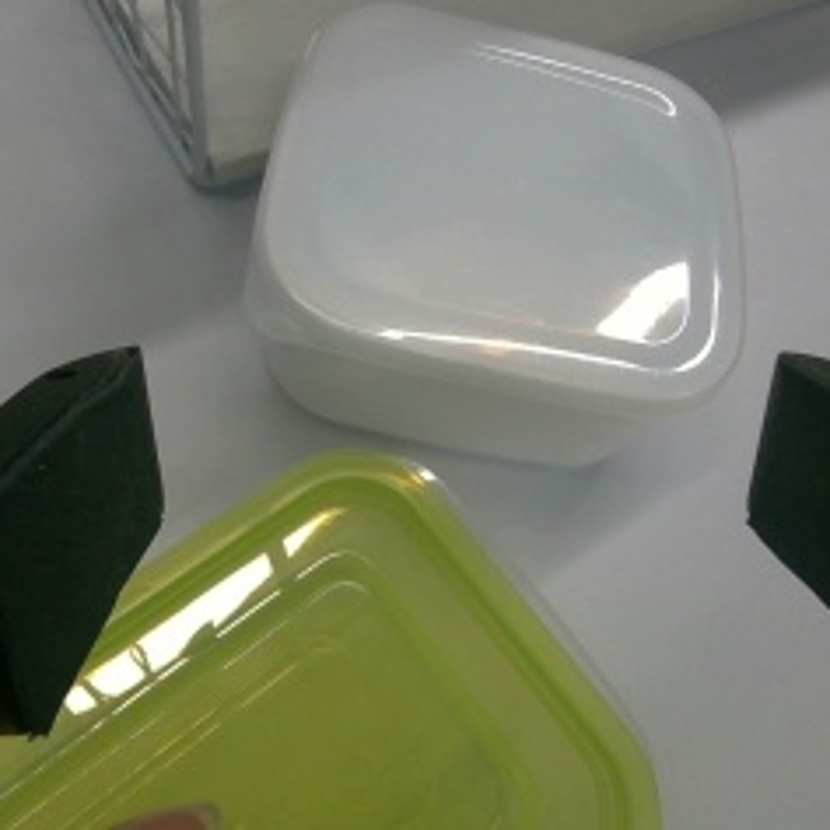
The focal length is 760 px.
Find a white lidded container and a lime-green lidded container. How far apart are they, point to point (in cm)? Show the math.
White lidded container: at (506, 218), depth ≈ 19.0 cm
Lime-green lidded container: at (365, 691), depth ≈ 19.7 cm
Offset across the image ≈ 12.6 cm
Depth offset = 19.7 - 19.0 = 0.7 cm
Straight-line distance = √(offset across the image² + depth offset²) = √(12.6² + 0.7²) = 12.6 cm
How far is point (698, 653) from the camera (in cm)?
21.9
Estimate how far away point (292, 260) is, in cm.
17.3
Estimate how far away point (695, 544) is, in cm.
23.2
